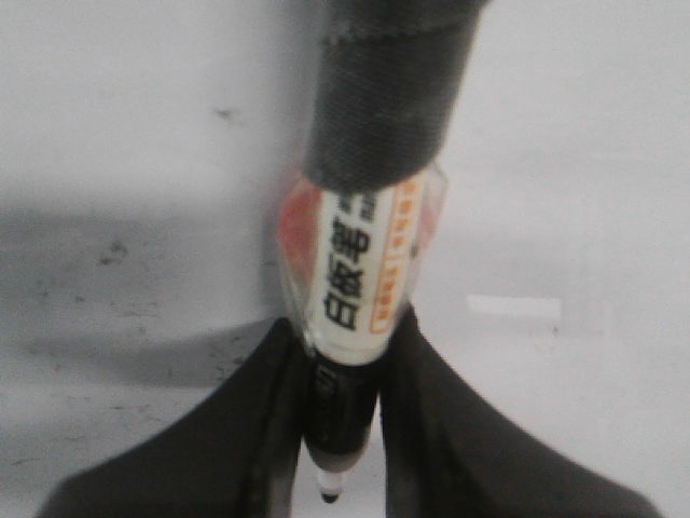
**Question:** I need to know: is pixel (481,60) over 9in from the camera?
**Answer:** no

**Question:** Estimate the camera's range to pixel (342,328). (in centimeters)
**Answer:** 9.5cm

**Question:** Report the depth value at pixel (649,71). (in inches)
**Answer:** 3.6in

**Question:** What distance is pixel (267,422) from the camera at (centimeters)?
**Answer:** 7.7cm

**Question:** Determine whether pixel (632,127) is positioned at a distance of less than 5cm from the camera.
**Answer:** no

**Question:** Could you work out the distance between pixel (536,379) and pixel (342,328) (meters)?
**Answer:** 0.067m

